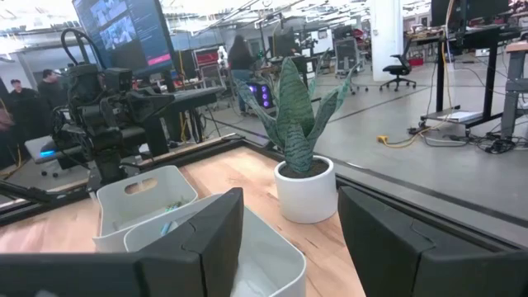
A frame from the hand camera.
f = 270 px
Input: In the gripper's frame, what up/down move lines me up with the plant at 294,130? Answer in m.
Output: The gripper should go 0.048 m down.
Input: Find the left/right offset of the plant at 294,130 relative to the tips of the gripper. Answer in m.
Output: Just about 0.029 m right.
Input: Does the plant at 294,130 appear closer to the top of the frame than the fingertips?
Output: Yes.
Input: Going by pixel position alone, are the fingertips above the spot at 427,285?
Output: Yes.
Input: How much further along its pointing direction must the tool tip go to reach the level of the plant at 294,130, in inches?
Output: Looks like 10.1 in.
